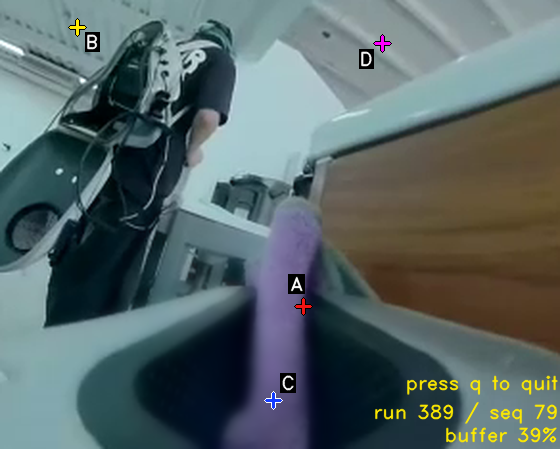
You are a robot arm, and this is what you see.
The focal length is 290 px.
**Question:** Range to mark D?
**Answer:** 597.8cm

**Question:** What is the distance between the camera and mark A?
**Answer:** 7.7cm

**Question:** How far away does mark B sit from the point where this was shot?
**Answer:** 304.7cm

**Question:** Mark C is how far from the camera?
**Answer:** 7.6cm

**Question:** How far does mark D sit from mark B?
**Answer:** 659.4cm

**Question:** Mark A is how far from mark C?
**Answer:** 2.7cm

